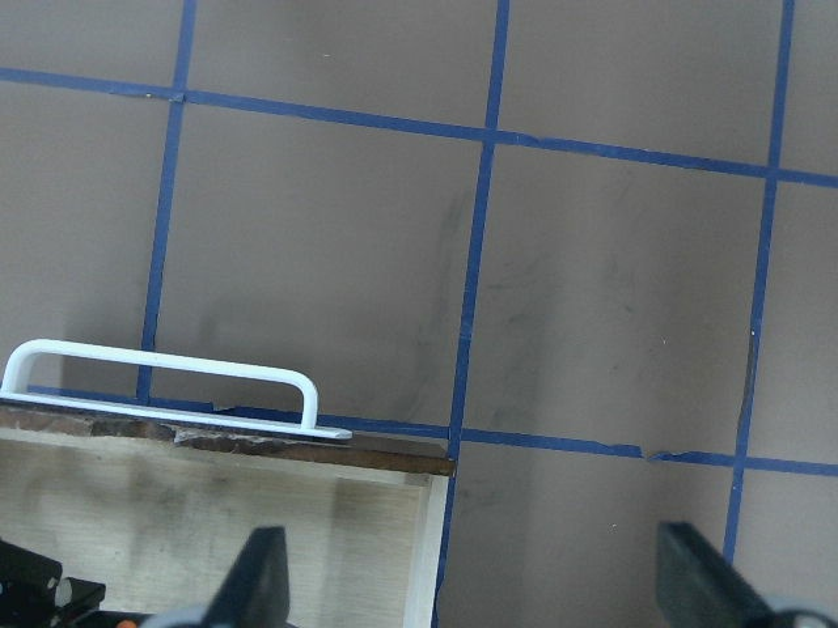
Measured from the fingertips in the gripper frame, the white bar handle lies 23.0 cm to the left, 1.5 cm up and 16.8 cm forward.
